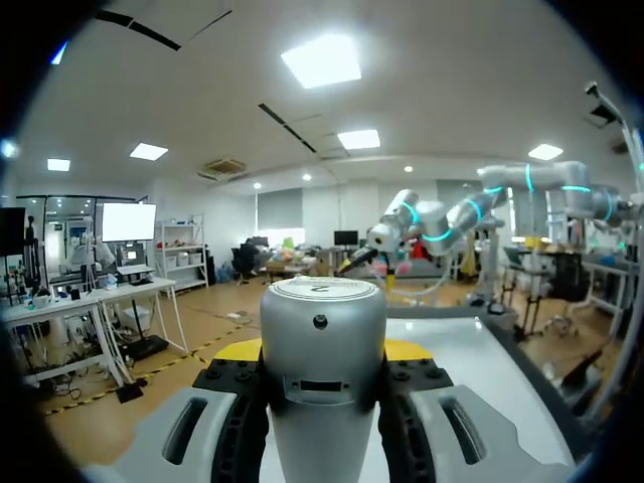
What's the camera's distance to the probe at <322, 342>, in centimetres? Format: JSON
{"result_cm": 7.1}
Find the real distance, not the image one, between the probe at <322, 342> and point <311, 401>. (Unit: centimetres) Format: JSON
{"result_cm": 2.8}
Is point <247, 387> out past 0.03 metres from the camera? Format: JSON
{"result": true}
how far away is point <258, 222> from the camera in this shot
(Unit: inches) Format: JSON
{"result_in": 235.1}
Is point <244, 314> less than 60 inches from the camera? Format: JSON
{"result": false}
